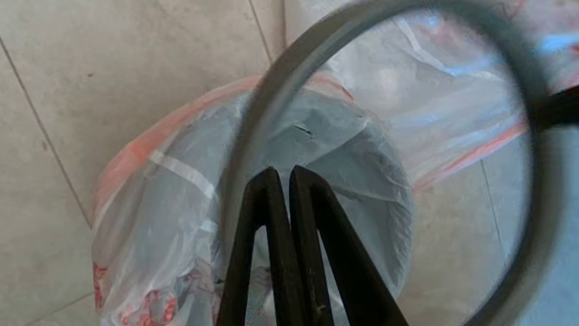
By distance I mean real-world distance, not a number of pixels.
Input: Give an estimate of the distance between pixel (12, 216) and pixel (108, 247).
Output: 0.29 m
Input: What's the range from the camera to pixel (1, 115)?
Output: 0.57 m
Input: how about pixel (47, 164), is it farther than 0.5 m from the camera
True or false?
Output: true
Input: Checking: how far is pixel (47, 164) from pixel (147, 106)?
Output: 0.14 m
